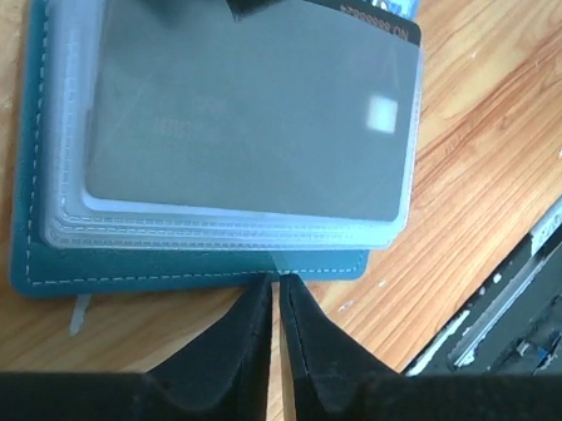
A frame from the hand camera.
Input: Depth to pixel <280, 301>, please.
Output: 13.2cm
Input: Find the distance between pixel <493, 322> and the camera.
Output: 23.0cm
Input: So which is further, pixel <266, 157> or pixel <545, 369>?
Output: pixel <545, 369>
